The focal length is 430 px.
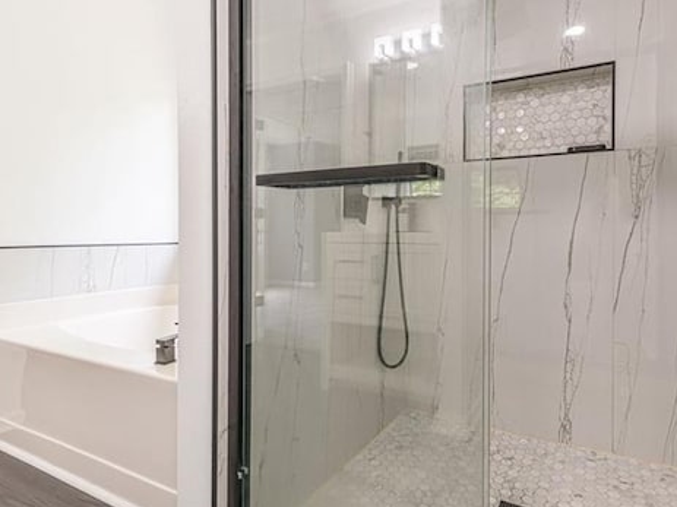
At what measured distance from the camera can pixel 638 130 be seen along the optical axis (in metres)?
1.73

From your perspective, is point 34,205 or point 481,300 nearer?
point 481,300

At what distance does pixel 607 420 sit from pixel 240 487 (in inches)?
62.7

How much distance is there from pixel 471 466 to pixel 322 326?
63 cm

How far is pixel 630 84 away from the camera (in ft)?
5.68

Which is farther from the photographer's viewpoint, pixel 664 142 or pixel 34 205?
pixel 34 205

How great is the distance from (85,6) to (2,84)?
775 mm

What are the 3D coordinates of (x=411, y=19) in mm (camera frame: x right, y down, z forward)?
(230, -727, 1281)

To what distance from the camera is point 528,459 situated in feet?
6.08

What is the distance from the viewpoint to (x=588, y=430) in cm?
189

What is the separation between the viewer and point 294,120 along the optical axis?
1.38m

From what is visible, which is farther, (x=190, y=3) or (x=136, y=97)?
(x=136, y=97)

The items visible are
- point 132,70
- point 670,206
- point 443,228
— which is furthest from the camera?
point 132,70

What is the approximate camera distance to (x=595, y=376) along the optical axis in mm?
1866

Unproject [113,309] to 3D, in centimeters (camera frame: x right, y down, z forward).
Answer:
(-157, 39, 323)

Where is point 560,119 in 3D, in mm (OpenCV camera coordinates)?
(1078, -652, 1932)

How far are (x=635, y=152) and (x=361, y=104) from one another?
4.25 ft

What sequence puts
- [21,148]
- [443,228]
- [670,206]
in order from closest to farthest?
[443,228] < [670,206] < [21,148]

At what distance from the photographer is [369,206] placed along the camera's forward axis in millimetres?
1331

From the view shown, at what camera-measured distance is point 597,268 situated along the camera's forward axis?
1.85m

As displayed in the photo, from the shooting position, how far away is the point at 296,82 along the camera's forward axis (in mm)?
1395

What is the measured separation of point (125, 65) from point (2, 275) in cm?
163

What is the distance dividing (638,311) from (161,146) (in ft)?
11.3
